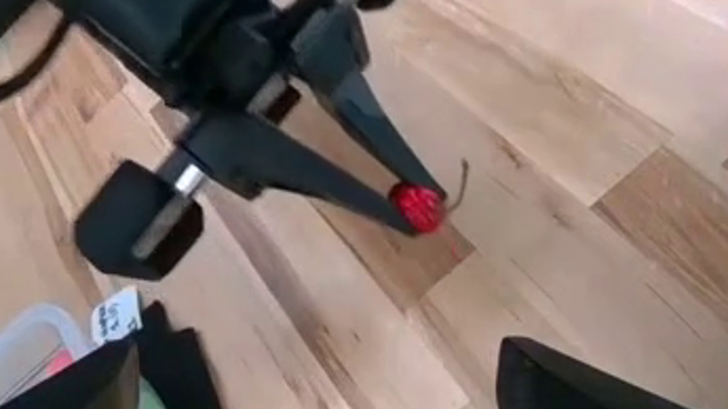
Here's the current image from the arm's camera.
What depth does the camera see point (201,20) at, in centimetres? About 23.9 cm.
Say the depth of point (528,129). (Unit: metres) Its depth is about 0.322 m.
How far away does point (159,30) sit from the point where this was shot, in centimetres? Roughly 23.0 cm.
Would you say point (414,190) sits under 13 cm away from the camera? No
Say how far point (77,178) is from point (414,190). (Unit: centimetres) Straight line: 27.8 cm.
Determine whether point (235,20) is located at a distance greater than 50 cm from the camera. No
